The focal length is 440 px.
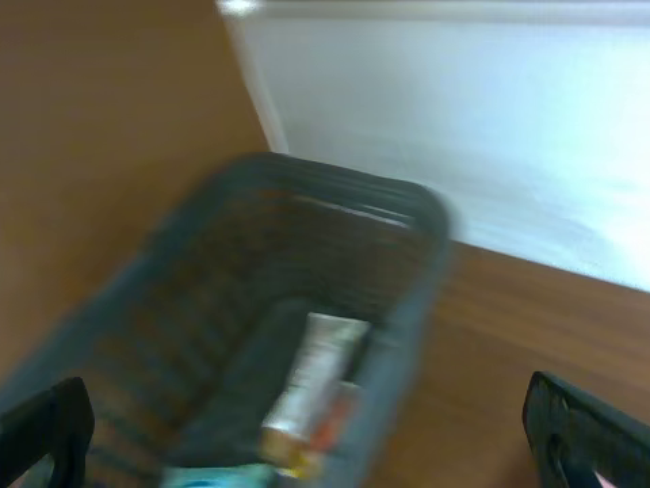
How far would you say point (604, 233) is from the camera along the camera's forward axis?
600mm

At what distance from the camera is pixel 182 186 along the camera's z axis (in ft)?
2.11

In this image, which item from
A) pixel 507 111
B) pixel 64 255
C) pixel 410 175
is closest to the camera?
pixel 64 255

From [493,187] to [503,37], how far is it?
0.21 meters

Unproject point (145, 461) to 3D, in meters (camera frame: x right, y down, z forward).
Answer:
(-0.215, 0.261, 0.516)

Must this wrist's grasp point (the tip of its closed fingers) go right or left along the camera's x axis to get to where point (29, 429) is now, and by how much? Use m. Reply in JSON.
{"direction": "left", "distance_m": 0.047}

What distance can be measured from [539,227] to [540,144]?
14.1cm

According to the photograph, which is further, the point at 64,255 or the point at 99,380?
the point at 64,255

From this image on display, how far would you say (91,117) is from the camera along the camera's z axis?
50.4cm

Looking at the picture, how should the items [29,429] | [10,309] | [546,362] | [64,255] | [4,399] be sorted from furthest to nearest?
1. [546,362]
2. [64,255]
3. [10,309]
4. [4,399]
5. [29,429]

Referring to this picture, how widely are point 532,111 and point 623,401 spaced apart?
1.205 ft

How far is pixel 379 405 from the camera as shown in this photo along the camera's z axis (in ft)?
1.06

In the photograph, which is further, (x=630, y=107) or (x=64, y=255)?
(x=64, y=255)

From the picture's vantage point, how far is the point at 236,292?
598mm

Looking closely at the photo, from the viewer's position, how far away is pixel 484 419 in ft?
1.81

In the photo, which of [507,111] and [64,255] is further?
[507,111]

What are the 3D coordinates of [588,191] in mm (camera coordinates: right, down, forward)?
(336, -67, 568)

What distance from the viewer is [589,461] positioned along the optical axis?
2.97 inches

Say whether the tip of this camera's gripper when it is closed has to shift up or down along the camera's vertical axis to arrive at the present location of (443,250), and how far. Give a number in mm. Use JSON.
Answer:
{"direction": "up", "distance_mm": 29}

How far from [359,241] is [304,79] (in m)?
0.30

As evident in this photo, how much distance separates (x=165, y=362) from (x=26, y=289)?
0.18 metres

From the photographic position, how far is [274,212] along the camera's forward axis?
57.5 cm

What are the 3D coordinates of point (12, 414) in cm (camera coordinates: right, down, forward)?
(-5.3, 2.9, 7.2)

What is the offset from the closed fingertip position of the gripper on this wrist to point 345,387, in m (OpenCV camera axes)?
(0.031, 0.152, 0.478)

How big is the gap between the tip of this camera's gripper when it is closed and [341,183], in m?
0.40

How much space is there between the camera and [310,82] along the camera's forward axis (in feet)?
2.21

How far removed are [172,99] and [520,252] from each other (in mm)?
568
